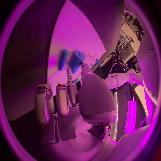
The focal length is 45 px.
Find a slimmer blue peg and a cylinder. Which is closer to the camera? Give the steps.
Slimmer blue peg: at (62, 59), depth ~ 9.5 cm
Cylinder: at (76, 61), depth ~ 12.2 cm
Depths: 9.5 < 12.2
Answer: slimmer blue peg
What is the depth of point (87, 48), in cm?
14.6
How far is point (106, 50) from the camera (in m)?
0.304
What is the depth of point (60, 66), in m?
0.107
